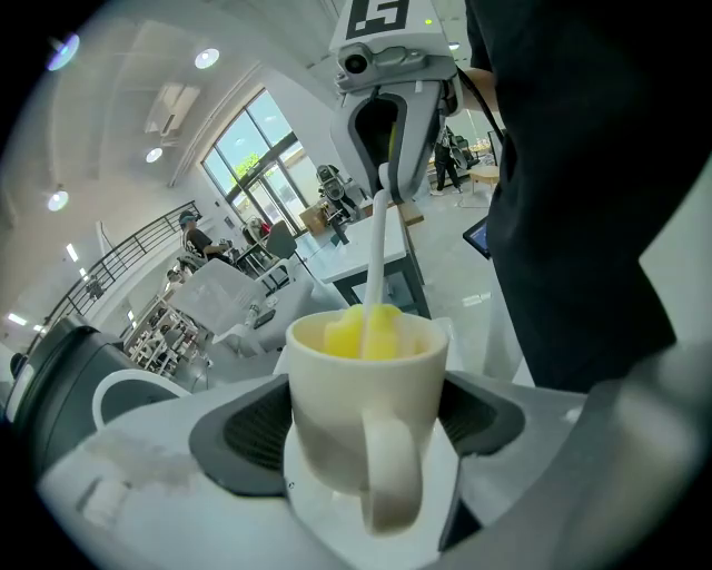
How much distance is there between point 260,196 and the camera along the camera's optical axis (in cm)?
417.1

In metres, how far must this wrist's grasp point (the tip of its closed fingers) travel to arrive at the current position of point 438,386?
0.045

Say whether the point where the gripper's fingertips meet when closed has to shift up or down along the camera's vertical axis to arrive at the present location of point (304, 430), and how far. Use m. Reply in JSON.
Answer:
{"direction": "down", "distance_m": 0.030}

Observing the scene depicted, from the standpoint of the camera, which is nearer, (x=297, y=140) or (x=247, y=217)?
(x=297, y=140)

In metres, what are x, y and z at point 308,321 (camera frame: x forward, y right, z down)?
(0.107, -0.035, 0.020)

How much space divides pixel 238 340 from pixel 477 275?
185.9 centimetres

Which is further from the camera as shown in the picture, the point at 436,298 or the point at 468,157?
the point at 468,157

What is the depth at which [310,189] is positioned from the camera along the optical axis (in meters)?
4.140

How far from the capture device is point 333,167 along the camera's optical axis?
3031mm

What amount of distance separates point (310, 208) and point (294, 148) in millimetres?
1733

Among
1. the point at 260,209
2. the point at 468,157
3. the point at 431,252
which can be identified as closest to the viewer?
the point at 431,252

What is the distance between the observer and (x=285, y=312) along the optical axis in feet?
2.509

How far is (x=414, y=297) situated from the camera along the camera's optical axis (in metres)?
0.811

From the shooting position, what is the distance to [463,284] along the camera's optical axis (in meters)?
1.353

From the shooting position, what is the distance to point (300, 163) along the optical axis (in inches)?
144.01

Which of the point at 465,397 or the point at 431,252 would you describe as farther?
the point at 431,252

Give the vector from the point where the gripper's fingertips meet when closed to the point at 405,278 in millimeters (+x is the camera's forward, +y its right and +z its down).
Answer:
(626, 188, -109)

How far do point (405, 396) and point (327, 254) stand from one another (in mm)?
2940

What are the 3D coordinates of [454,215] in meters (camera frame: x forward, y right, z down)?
(2.334, 1.466, -1.204)

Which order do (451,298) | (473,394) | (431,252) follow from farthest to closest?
(431,252) > (451,298) > (473,394)

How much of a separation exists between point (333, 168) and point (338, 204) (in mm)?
767

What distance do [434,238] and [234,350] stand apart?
2350 millimetres

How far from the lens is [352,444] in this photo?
6.9 centimetres

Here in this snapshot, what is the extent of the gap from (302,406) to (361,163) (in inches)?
6.47

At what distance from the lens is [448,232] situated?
2.048m

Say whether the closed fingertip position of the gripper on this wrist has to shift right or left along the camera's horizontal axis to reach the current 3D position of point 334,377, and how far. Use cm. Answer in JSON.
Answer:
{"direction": "left", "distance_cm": 2.0}

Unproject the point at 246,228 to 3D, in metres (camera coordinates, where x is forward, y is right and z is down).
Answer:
(4.363, -3.507, -1.908)
